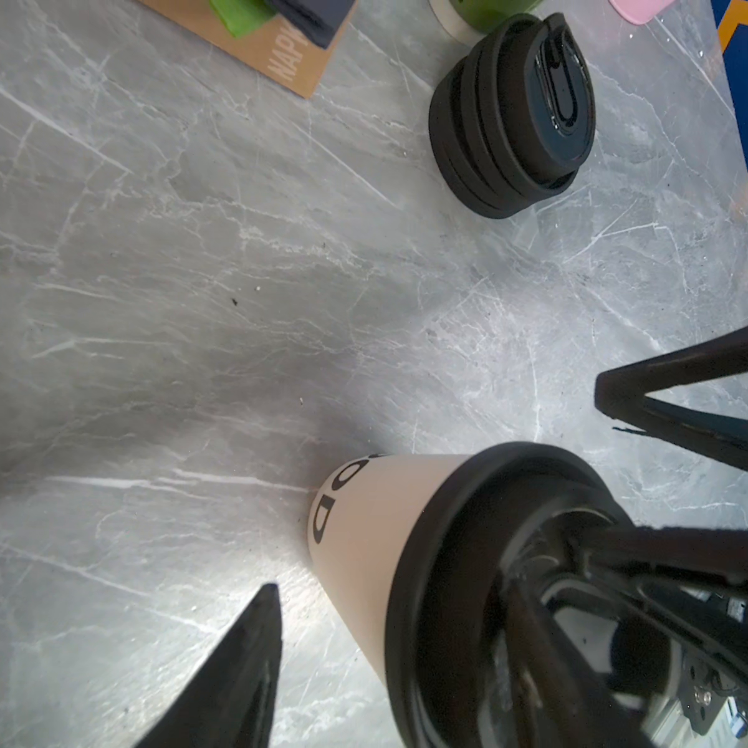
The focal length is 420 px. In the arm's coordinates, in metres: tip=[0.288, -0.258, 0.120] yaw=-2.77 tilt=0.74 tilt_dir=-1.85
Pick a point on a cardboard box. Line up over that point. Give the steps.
Cardboard box: pixel (277, 50)
Going straight down, the gripper lands at: (378, 599)
Offset right in the picture ~ -0.008 m
Offset up in the picture ~ 0.189 m
Picture right, in the arm's axes = (cos(yaw), sin(yaw)) = (cos(-2.77), sin(-2.77)) = (-0.932, -0.363)
Picture up, in the arm's axes = (-sin(yaw), cos(yaw)) = (0.363, -0.932)
Move = offset right * picture right + offset up * picture up = -0.008 * (-0.932, -0.363) + 0.189 * (0.363, -0.932) = (0.076, -0.173) m
New position = tip + move = (0.288, -0.258) + (0.076, -0.173) = (0.364, -0.431) m
Distance to move = sqrt(0.076**2 + (-0.173)**2) = 0.189 m
Lined up before the move (within 0.02 m)? 0.189 >= 0.02, so no
